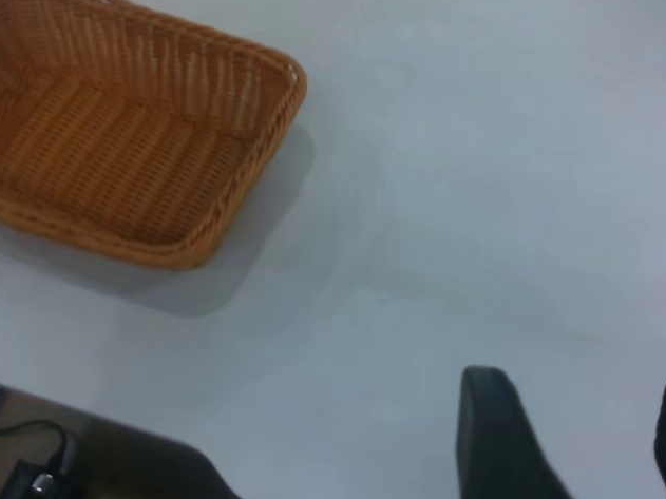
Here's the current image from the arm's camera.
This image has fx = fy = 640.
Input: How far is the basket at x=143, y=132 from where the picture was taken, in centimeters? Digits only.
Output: 54.2
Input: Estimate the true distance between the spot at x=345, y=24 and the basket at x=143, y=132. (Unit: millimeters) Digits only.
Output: 218
